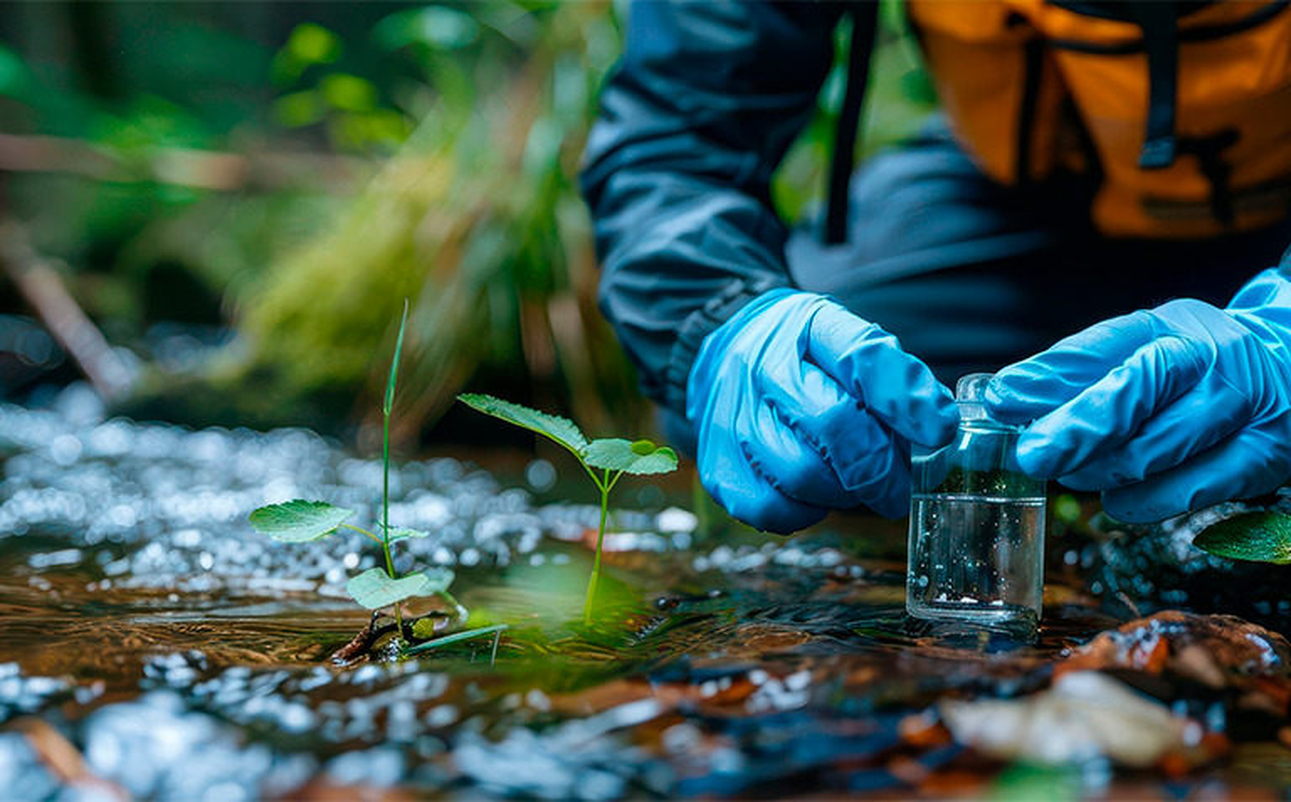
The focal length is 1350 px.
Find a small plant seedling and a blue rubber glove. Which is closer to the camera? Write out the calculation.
Small plant seedling: at (335, 520), depth: about 60.8 cm
Blue rubber glove: at (811, 414), depth: about 67.7 cm
Depths: 60.8 < 67.7
Closer: small plant seedling
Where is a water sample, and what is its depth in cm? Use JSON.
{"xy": [977, 528], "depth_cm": 62.8}
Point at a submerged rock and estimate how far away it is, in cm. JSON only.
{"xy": [1074, 725], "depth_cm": 46.6}
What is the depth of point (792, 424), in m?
0.695
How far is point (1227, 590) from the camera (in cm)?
68.6
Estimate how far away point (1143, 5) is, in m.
0.842
